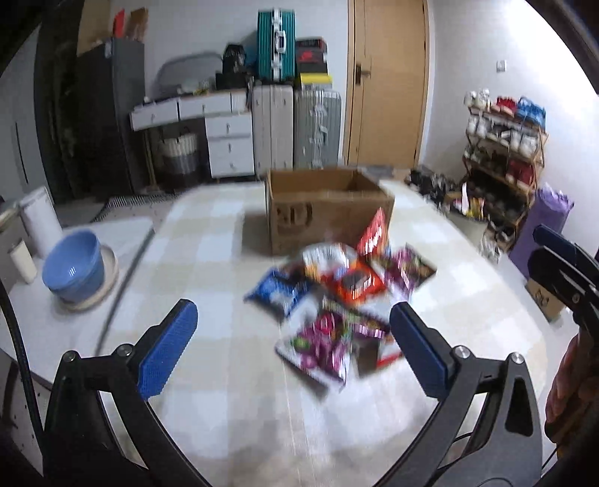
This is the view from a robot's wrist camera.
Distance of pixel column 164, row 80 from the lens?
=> 1.74 metres.
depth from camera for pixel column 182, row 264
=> 0.43 metres.
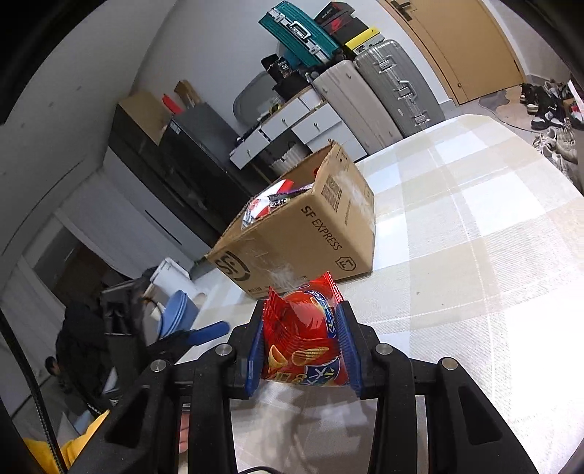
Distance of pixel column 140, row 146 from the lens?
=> 2.11 metres.
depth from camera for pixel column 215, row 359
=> 0.07 metres.
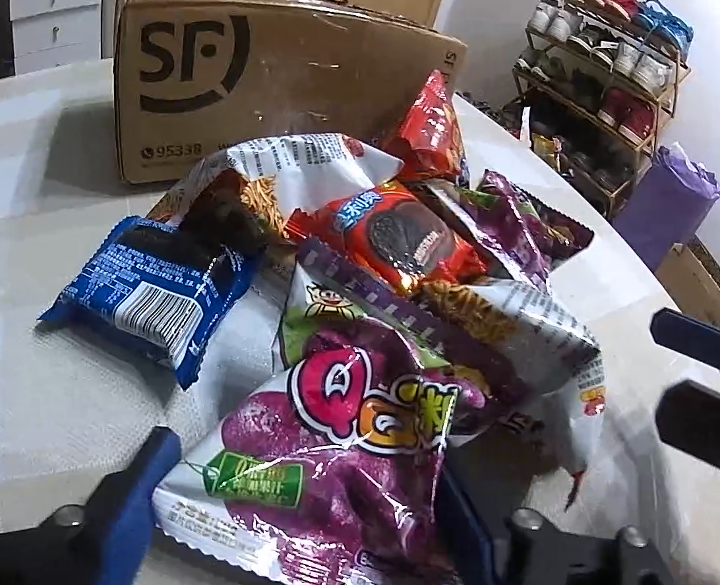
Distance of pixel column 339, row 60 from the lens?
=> 0.19 metres.
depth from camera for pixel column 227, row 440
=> 0.09 metres.
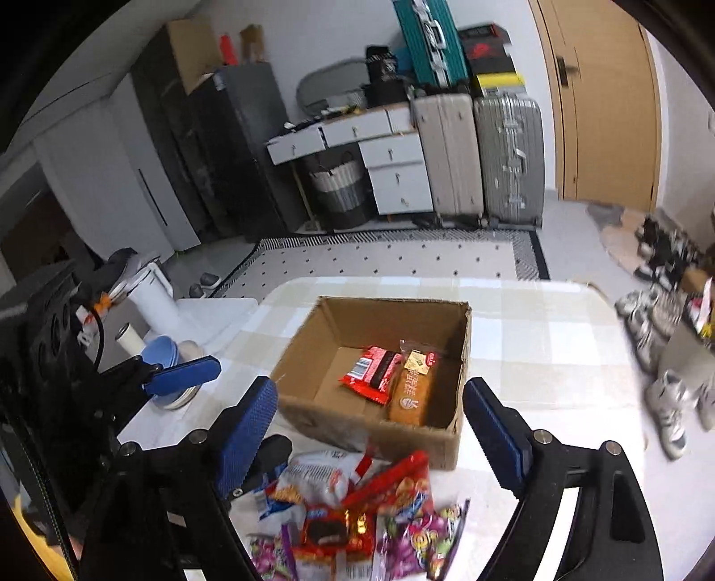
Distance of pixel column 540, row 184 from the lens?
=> 1.25 metres.
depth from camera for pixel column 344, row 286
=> 0.58 metres.
